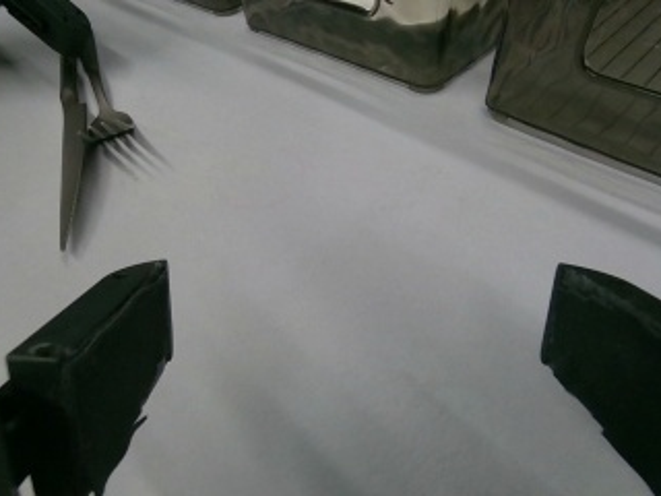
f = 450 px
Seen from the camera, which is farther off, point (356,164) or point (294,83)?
point (294,83)
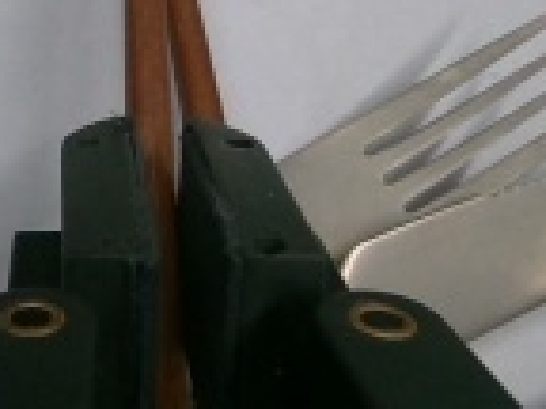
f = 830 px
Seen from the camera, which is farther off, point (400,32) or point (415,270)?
point (400,32)
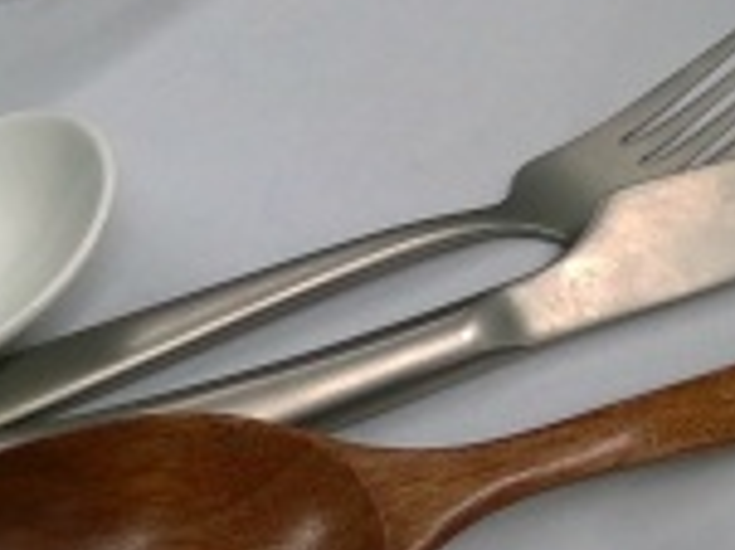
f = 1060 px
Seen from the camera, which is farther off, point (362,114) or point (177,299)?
point (362,114)
